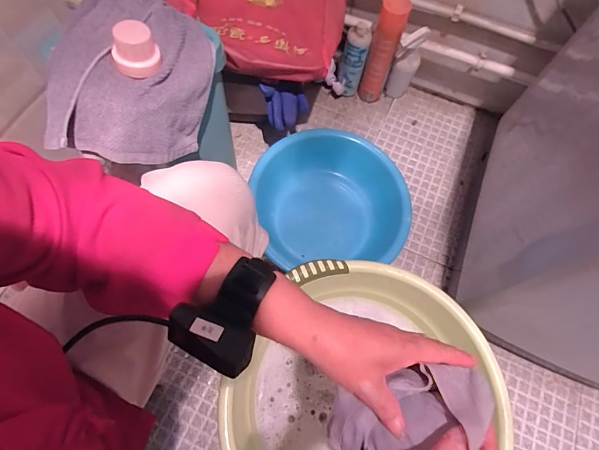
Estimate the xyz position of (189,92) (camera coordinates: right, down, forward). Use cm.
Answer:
(-15.8, -19.1, 51.0)

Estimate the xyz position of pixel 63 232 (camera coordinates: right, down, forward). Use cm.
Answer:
(-17.7, 0.5, 26.6)

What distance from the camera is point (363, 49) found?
84.3 cm

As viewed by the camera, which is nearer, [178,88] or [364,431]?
[364,431]

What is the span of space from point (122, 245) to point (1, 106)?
0.516 meters

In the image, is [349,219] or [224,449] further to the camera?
[349,219]

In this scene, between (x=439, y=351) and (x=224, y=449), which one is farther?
(x=224, y=449)

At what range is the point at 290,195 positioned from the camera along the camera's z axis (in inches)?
32.26

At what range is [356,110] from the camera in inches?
38.66

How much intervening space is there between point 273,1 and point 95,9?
38.6cm

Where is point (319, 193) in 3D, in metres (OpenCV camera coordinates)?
(0.046, -0.074, 0.826)

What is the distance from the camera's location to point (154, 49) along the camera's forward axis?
1.564 ft

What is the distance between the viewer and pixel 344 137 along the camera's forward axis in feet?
2.558

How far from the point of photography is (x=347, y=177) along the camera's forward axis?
821mm

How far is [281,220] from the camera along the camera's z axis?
81.9cm

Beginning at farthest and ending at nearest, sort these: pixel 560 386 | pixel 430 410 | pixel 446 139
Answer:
pixel 446 139
pixel 560 386
pixel 430 410

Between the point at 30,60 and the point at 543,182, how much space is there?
2.817ft

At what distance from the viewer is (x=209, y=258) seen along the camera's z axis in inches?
11.65

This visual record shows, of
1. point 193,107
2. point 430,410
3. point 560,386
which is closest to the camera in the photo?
point 430,410

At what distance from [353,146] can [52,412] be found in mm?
693

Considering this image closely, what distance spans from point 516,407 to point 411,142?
0.644 m

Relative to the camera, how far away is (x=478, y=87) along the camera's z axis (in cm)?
93.1

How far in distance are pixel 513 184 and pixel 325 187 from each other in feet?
1.230
